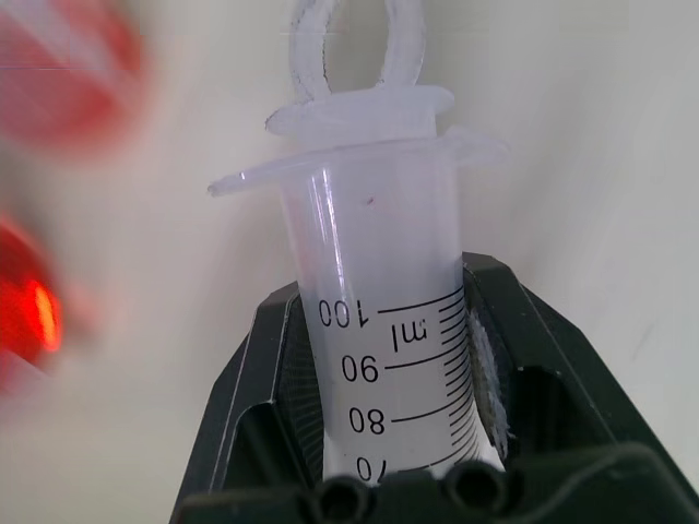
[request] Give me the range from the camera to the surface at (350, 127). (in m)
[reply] Around 0.075 metres.
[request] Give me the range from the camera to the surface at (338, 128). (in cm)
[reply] About 7.5 centimetres from the camera.
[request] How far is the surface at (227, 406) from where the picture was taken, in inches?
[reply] Roughly 2.5 inches.
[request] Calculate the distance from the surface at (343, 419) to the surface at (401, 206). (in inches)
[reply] approx 1.6 inches
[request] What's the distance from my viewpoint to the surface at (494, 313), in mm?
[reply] Roughly 71 millimetres from the viewpoint.
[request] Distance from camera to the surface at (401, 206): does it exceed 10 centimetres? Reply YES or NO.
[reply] NO
